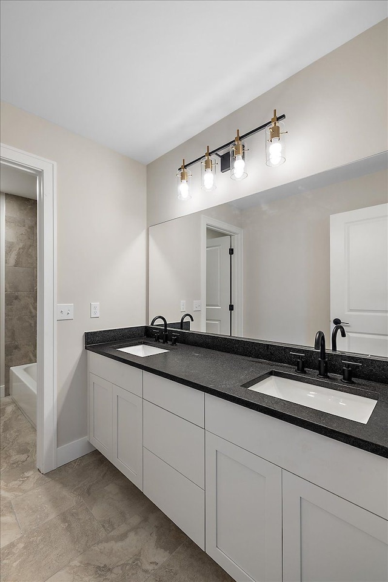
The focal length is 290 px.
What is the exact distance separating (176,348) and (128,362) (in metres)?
0.46

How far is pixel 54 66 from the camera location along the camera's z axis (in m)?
1.50

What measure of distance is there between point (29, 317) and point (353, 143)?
362cm

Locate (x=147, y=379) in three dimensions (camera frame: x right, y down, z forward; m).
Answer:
(-0.25, 0.47, 1.52)

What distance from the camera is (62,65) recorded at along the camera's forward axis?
4.89ft

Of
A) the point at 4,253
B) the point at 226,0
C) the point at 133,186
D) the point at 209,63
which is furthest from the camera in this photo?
the point at 4,253

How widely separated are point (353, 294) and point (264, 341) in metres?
0.55

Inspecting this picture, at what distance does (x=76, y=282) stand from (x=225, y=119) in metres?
1.51

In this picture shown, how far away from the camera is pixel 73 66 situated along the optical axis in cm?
150

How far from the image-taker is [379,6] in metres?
1.17

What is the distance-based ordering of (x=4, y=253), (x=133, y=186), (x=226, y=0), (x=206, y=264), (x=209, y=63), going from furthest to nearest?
(x=4, y=253), (x=133, y=186), (x=206, y=264), (x=209, y=63), (x=226, y=0)

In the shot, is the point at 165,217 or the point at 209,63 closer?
the point at 209,63

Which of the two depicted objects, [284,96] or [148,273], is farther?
[148,273]

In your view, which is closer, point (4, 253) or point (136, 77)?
point (136, 77)

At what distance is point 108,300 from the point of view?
227 centimetres

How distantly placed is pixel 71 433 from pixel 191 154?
223cm

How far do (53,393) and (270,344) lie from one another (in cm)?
150

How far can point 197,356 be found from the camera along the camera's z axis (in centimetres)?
177

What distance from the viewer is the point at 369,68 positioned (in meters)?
1.27

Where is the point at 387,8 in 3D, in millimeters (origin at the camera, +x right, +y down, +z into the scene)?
(792, -1157, 1174)

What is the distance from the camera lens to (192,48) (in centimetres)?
138

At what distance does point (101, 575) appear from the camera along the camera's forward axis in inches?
49.1

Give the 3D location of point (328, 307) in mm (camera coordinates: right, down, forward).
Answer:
(681, 84, 1449)
